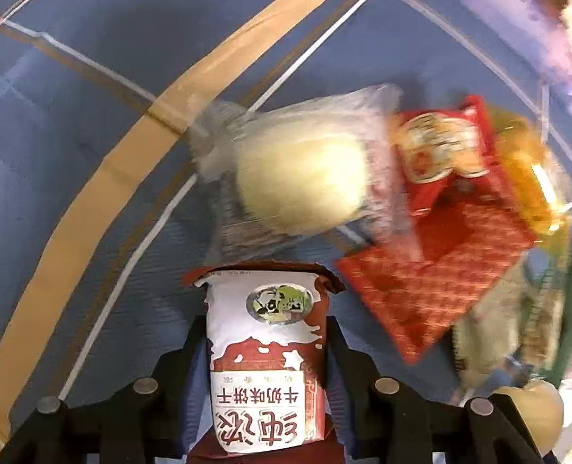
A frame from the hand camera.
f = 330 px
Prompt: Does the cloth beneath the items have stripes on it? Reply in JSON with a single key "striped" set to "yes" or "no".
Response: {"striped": "yes"}

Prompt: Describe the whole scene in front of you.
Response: Several wrapped items lie on a dark blue cloth with tan and white stripes. A brown and white packet with Chinese writing is at the bottom, between the dark gripper fingers. Beyond it are a clear wrapper with something pale yellow inside, some red packets and other colorful items toward the right edge.

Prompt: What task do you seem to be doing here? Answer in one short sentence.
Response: I seem to be picking up a packaged snack from a cloth-covered surface.

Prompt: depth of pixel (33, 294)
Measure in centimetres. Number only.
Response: 11.9

